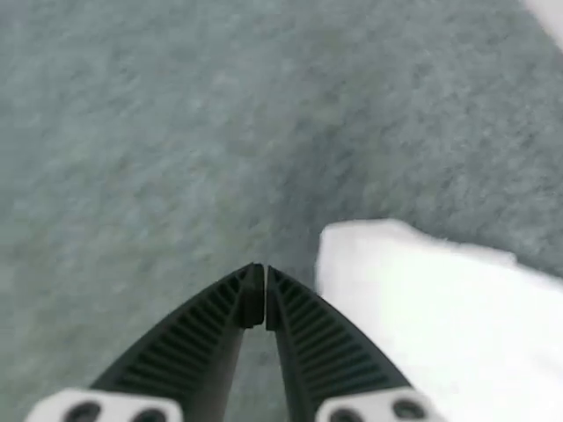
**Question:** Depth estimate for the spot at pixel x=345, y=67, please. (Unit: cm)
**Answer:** 25.5 cm

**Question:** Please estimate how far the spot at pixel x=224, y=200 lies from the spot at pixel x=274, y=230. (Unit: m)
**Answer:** 0.034 m

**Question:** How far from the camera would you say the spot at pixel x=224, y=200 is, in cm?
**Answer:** 22.8 cm

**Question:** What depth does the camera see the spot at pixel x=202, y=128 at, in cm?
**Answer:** 23.7 cm

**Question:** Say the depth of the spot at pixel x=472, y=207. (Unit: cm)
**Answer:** 23.9 cm

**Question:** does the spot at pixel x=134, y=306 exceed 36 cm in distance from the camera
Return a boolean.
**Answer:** false

